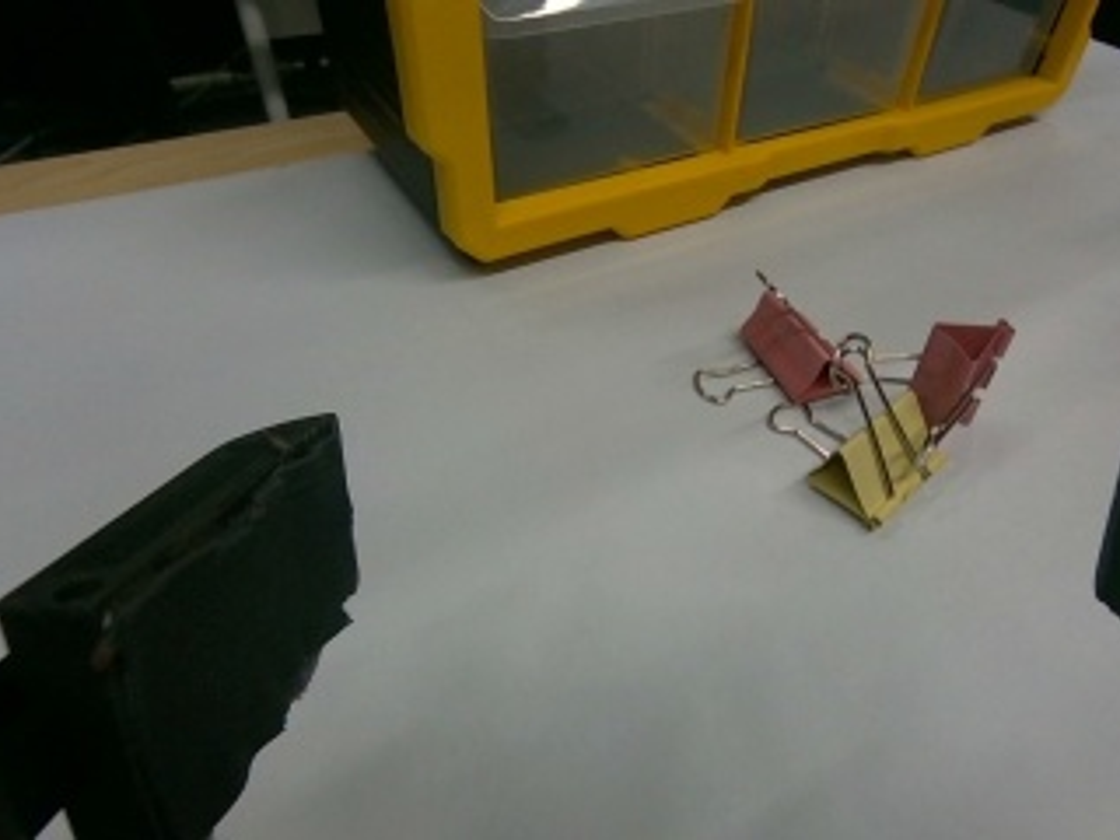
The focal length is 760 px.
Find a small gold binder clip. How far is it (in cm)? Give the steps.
Position in the image: (880, 463)
Opposite edges: (809, 484), (908, 390)
Apparent span = √((908 − 809)² + (484 − 390)²) = 137 px
True span ≈ 4.4 cm
Distance = focal length × true span / apparent span = 760 × 4.4 / 137 = 24.4 cm
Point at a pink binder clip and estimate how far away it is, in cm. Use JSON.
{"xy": [796, 355], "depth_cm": 26.7}
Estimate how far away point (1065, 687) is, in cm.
20.0
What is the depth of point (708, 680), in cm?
19.4
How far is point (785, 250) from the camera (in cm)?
34.3
